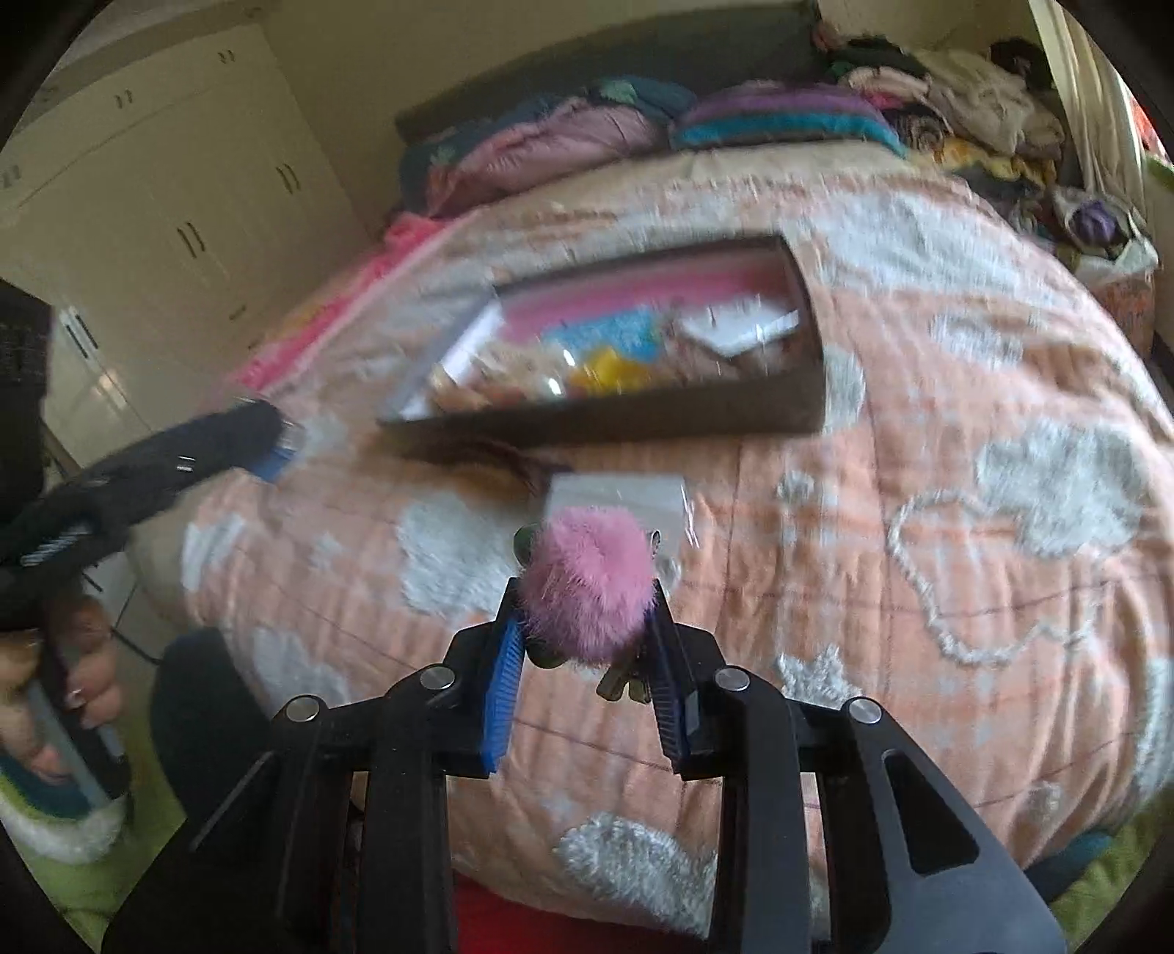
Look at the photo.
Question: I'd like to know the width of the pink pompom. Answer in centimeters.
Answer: Around 3.1 cm

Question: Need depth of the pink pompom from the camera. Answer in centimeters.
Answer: Around 9.7 cm

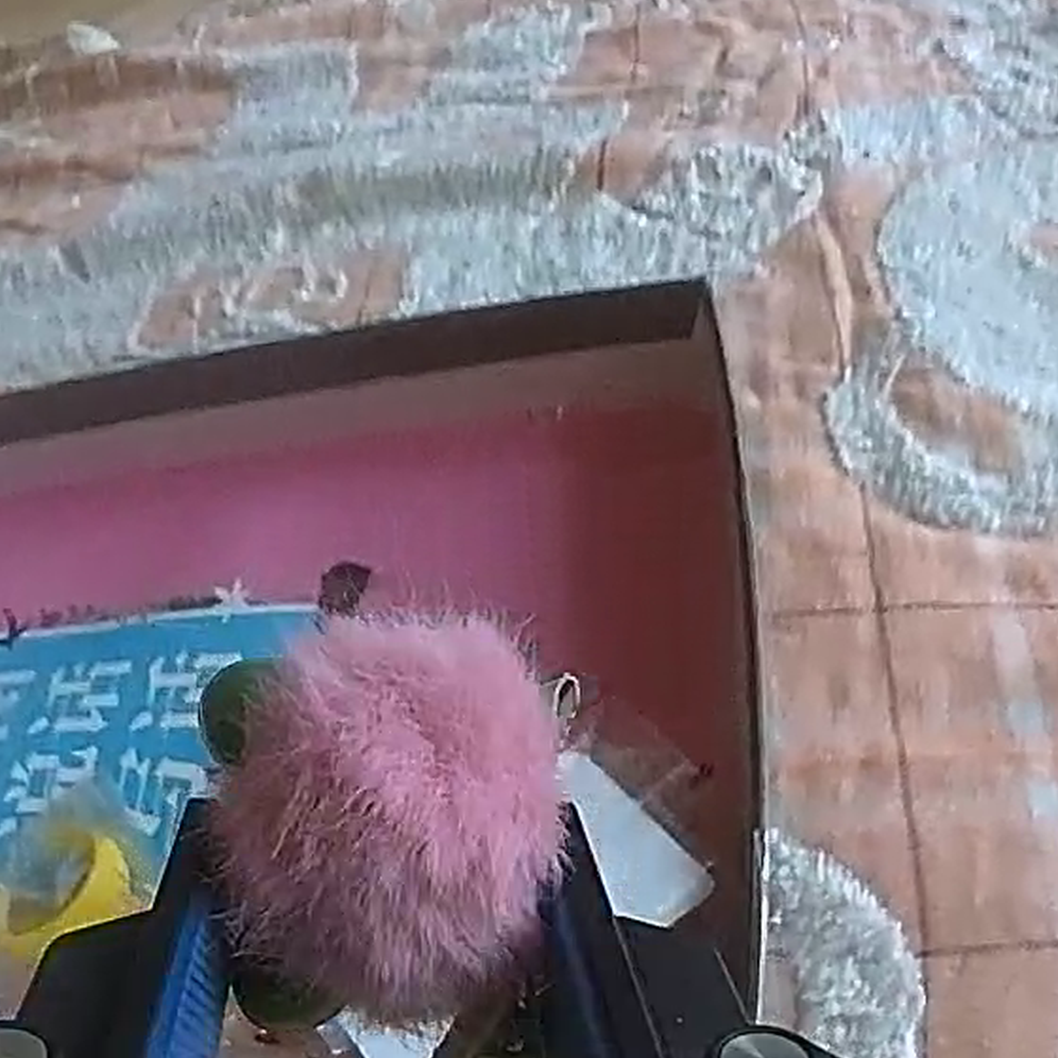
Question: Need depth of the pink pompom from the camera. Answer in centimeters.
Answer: Around 9.6 cm

